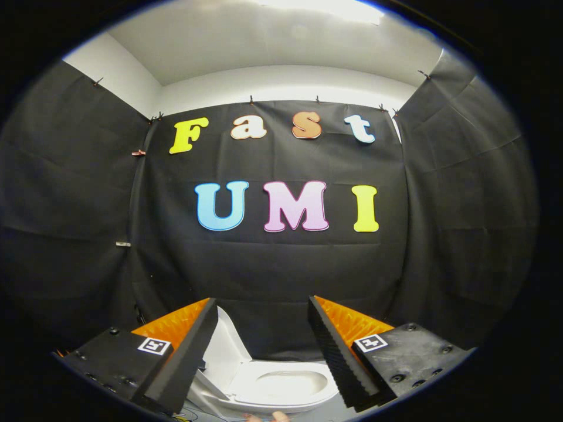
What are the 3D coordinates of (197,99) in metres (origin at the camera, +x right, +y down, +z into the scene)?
(-0.812, -1.313, 1.506)

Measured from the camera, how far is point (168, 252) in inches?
38.28

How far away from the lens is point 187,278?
3.106ft

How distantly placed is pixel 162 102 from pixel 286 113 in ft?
4.938

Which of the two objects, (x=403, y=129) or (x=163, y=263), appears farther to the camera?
(x=403, y=129)

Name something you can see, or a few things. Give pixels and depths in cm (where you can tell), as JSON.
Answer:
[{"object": "white plastic toilet lid", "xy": [226, 352]}, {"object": "white glossy ceramic toilet", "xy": [288, 404]}, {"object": "bright ceiling", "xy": [270, 34]}, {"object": "small square black-and-white marker tag", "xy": [154, 345]}, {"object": "white wall", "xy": [288, 85], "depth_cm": 154.0}]

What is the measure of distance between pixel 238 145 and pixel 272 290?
1.087 meters

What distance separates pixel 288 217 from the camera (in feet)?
3.432

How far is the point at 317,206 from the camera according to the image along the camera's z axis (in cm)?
107.0

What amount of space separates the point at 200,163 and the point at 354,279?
1267 millimetres

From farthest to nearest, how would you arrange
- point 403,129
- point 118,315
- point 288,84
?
point 288,84 → point 403,129 → point 118,315

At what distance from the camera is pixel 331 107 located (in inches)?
55.12

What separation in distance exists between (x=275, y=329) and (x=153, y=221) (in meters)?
1.056

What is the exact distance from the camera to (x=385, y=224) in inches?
41.15

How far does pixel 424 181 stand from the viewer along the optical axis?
984mm

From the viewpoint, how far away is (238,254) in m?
0.978

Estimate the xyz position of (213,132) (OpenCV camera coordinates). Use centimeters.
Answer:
(-50.3, -70.3, 129.9)

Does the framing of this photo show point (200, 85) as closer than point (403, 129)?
No
